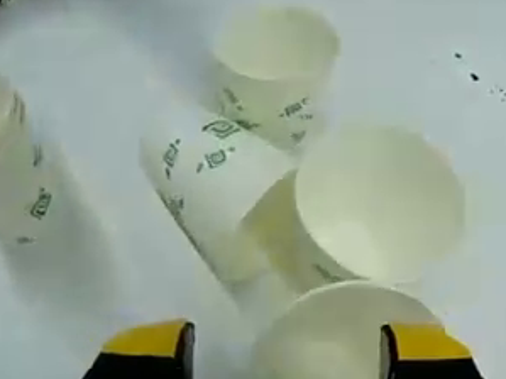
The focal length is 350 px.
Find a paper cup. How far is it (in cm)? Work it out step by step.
Pixel: (276, 53)
Edge pixels: (213, 51), (322, 87)
Span in pixels = √((322 - 213)² + (87 - 51)²) = 115 px
True span ≈ 6.1 cm
Distance from the camera = focal length × true span / span in pixels = 350 × 6.1 / 115 = 18.6 cm
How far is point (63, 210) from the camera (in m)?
0.198
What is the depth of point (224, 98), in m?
0.200
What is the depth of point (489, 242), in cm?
21.6
